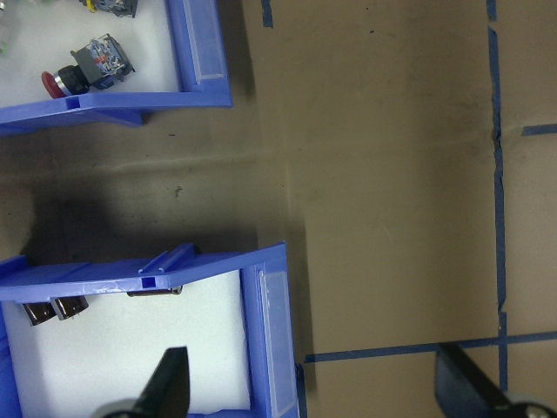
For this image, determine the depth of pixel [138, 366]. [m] 0.449 m.
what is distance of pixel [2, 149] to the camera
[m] 0.438 m.
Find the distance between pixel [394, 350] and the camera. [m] 0.465 m.
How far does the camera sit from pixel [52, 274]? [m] 0.380 m.
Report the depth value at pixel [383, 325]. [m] 0.461 m.
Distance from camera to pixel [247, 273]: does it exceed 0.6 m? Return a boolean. False
